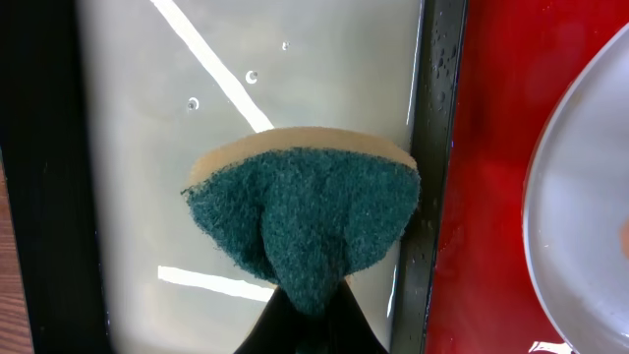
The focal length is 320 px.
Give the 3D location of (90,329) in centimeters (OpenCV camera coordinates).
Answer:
(-13.7, 9.3, 19.2)

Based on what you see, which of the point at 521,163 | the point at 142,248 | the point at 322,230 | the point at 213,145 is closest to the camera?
the point at 322,230

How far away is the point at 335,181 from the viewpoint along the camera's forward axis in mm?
77

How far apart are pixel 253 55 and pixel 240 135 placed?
39 mm

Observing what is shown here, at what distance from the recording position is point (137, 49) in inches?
6.38

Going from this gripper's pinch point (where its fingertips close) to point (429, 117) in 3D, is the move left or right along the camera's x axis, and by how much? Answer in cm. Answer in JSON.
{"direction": "right", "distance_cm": 4.7}

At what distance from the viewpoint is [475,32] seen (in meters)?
0.135

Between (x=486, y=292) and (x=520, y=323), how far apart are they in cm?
2.3

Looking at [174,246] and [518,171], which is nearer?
[518,171]

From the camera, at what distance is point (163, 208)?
17.8 centimetres

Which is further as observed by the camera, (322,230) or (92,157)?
(92,157)

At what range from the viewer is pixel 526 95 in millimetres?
136

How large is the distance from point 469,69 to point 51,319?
243 millimetres

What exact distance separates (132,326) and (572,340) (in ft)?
0.786

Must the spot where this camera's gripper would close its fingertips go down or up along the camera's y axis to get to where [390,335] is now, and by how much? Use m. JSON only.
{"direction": "down", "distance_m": 0.050}

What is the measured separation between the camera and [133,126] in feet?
0.561

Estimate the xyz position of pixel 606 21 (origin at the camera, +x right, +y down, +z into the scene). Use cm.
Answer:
(11.6, -6.2, 12.6)

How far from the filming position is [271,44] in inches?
5.91

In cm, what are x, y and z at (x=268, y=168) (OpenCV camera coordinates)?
(-1.1, -0.2, 7.5)

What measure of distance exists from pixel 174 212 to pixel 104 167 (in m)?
0.048

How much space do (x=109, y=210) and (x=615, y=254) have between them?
0.848 feet

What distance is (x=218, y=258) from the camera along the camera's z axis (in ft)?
0.584

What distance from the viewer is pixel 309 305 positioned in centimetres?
7.8

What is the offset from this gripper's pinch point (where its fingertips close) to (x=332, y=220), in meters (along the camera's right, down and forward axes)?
(0.005, -0.023, -0.017)

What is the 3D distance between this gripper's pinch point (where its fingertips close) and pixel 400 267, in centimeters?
7.6

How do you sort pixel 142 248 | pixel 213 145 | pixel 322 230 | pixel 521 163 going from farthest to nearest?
pixel 142 248 > pixel 213 145 > pixel 521 163 > pixel 322 230
